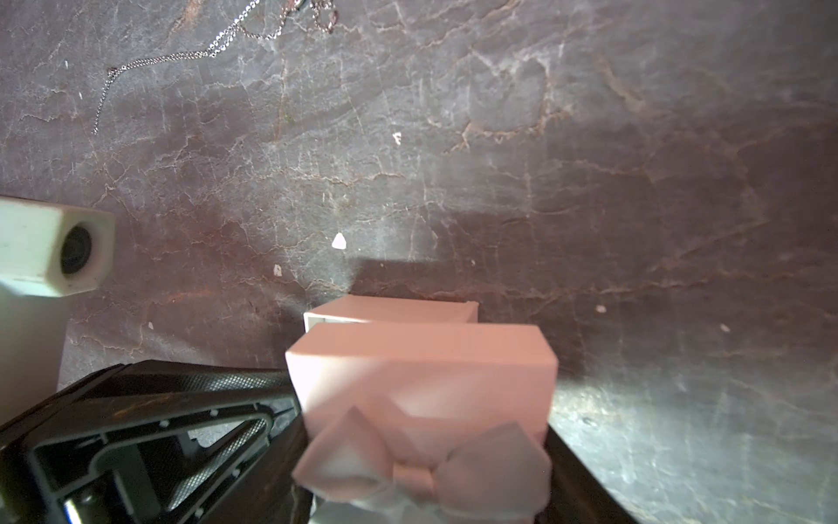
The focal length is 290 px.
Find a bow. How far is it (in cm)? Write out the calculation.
Location: (356, 479)
Opposite edges: (301, 457), (549, 480)
Size in pixels = sqrt((549 - 301)^2 + (480 - 457)^2) = 249 px
Real size ≈ 5.9 cm
Distance = focal length * real size / size in pixels = 290 * 5.9 / 249 = 6.9 cm
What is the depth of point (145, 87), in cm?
20.6
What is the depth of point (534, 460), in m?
0.068
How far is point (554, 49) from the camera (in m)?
0.115
